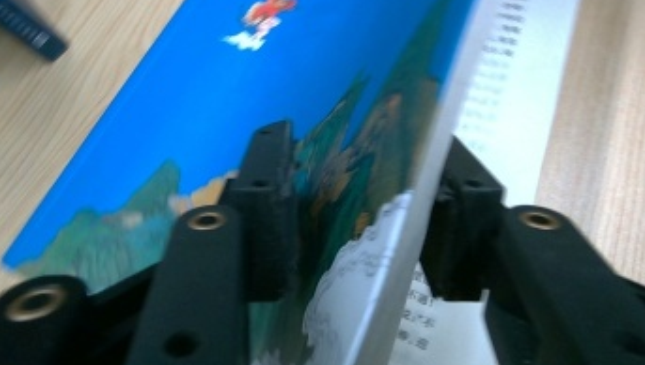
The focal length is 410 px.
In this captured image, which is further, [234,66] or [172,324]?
[234,66]

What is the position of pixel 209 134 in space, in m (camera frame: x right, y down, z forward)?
(-0.045, -0.019, 0.163)

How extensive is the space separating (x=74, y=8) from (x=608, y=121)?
0.967 feet

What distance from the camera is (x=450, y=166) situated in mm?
84

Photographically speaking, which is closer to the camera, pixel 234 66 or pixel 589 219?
pixel 589 219

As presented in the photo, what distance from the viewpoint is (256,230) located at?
0.083m

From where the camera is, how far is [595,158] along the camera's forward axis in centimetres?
16.2

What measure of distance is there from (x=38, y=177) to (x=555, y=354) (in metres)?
0.222

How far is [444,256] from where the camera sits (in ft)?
0.267

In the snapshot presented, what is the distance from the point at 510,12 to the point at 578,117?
0.210 ft

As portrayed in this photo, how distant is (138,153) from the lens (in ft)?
0.548

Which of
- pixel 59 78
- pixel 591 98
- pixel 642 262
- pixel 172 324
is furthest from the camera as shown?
pixel 59 78

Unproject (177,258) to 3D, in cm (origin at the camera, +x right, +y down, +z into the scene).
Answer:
(-2.3, 1.2, 6.6)

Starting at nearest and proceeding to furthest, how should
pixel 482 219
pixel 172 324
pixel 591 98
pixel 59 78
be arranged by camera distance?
pixel 172 324 < pixel 482 219 < pixel 591 98 < pixel 59 78

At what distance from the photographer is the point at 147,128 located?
16.8 centimetres

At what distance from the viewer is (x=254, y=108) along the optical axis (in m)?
0.165

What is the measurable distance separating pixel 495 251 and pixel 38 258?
0.181 metres

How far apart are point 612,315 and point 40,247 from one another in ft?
0.654

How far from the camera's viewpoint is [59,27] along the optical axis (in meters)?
0.239

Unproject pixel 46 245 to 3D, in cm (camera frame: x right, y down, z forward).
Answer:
(-11.8, 2.7, 17.4)

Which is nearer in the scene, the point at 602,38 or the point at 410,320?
the point at 410,320

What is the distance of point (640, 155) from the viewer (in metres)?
0.160
